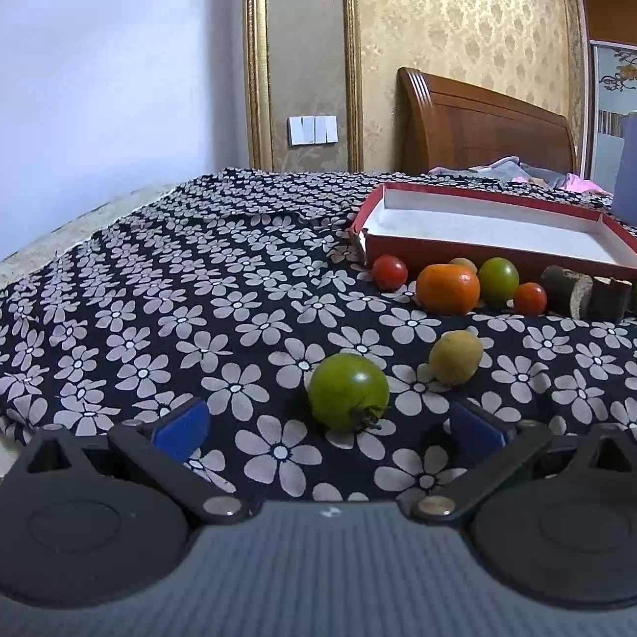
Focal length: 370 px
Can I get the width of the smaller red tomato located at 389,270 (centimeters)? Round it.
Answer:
Around 3 cm, I'd say.
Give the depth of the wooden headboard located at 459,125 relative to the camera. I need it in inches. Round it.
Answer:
Roughly 52 in from the viewpoint.
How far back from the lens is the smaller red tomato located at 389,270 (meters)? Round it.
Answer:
The smaller red tomato located at 389,270 sits about 0.27 m away.
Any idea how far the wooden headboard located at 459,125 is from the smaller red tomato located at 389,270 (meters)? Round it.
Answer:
Straight line: 1.39 m.
